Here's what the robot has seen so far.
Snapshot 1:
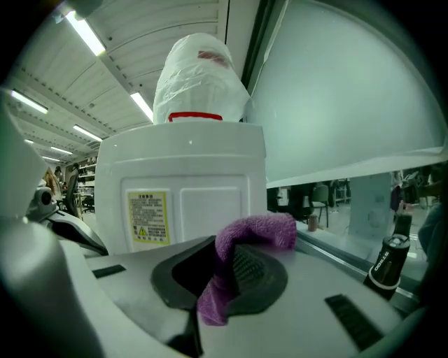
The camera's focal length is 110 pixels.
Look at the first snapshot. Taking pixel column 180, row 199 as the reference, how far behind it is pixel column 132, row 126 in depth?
235.8 centimeters
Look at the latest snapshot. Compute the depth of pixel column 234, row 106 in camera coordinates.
19.4 centimeters
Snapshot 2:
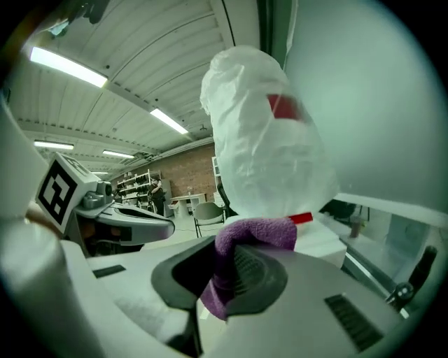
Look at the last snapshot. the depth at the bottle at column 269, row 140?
16.6 centimeters
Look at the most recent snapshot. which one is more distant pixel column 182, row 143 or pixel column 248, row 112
Pixel column 182, row 143
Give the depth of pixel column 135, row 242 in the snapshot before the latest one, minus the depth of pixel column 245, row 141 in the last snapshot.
-7.2 centimeters
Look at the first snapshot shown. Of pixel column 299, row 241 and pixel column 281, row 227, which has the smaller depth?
Pixel column 281, row 227
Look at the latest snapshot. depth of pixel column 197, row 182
372.7 centimeters
